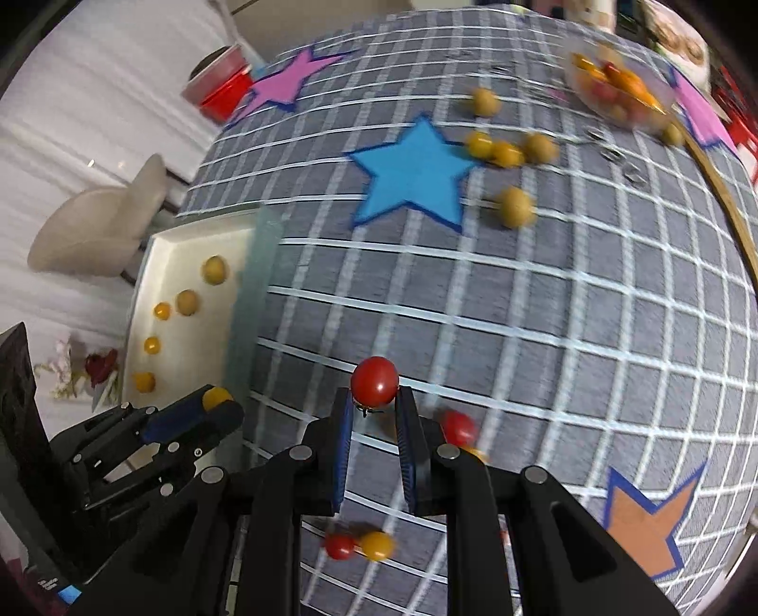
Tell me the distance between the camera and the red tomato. 11.5 cm.
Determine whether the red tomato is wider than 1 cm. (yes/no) Yes.
